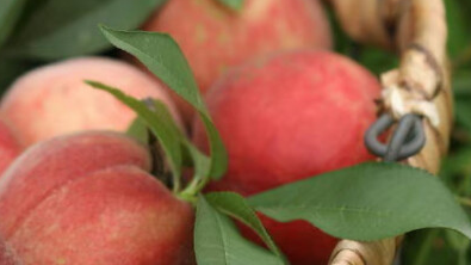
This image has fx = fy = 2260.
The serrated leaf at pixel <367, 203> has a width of 0.024 meters.
